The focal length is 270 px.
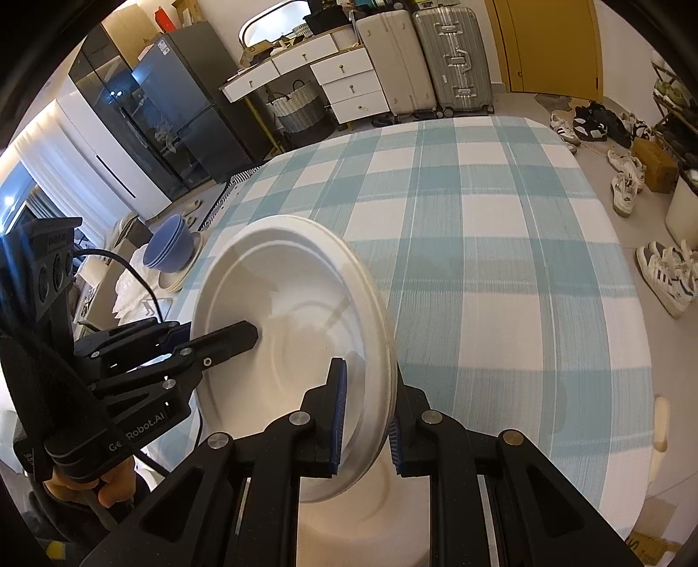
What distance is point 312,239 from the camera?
0.375 ft

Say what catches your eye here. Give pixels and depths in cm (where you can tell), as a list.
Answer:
- plate (297, 314): 16.3 cm
- dark fridge (182, 80)
- tablecloth (502, 262): 26.0 cm

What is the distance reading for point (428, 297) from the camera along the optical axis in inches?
10.69

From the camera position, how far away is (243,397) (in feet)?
0.508

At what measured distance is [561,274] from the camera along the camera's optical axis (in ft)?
0.741

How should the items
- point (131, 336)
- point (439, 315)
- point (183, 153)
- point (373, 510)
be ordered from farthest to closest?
point (183, 153) > point (439, 315) > point (373, 510) > point (131, 336)

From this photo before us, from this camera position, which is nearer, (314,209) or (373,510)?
(373,510)

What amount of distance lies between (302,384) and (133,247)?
1.425 m

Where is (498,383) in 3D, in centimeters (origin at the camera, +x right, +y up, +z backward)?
(12.0, -7.2, -20.5)

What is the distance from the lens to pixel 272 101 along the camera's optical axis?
142.4cm

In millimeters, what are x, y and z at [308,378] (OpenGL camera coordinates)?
(-31, -46, -154)

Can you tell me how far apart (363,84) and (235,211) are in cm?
142.6

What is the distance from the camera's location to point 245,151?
179.5 cm

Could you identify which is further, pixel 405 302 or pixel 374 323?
pixel 405 302

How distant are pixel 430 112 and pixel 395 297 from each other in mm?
1696

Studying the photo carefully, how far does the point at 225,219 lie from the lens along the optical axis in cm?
54.6

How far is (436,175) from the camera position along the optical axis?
36.5 centimetres

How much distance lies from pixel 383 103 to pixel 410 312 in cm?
173.5
